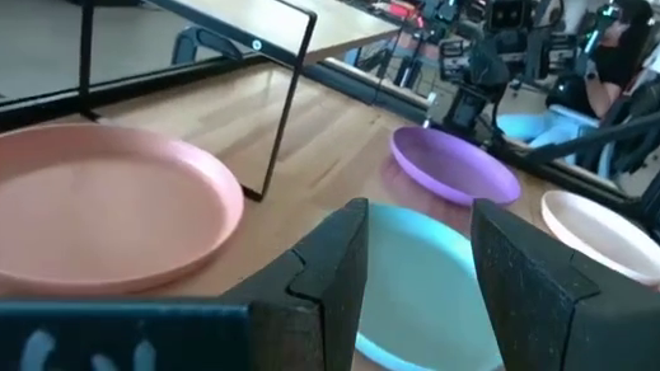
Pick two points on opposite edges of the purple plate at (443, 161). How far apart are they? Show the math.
Actual size ≈ 19.3 cm
Opposite edges: (392, 138), (516, 200)
Apparent size = √((516 − 392)² + (200 − 138)²) = 139 px
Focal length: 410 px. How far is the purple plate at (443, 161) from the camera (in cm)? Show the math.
Distance = focal length × actual size ÷ apparent size = 410 × 19.3 ÷ 139 = 56.9 cm
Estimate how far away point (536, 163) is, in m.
0.742
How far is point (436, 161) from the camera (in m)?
0.620
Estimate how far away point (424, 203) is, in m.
0.497
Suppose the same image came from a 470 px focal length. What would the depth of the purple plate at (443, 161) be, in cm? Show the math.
Distance = focal length × actual size ÷ apparent size = 470 × 19.3 ÷ 139 = 65.3 cm
